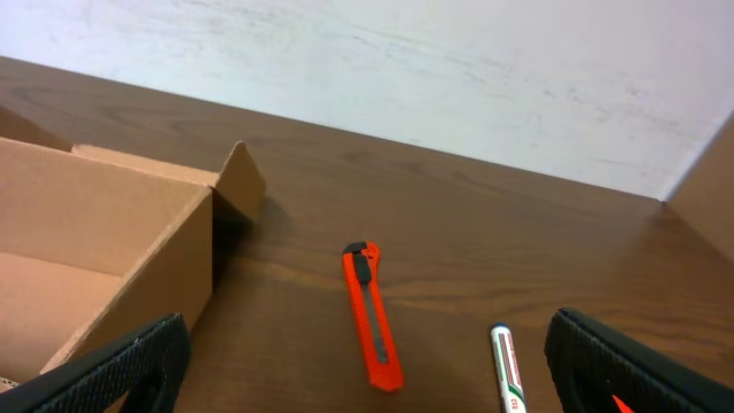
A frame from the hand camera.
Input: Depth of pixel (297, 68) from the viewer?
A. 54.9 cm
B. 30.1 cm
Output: A.
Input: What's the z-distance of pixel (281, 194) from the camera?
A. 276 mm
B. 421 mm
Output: B.
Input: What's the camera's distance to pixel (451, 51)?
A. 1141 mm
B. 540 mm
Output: B.
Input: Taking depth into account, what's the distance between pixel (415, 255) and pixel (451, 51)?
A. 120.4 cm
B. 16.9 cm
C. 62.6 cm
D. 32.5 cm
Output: D.
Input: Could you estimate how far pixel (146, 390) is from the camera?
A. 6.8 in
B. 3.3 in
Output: B.
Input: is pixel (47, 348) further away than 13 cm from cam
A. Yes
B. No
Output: A.
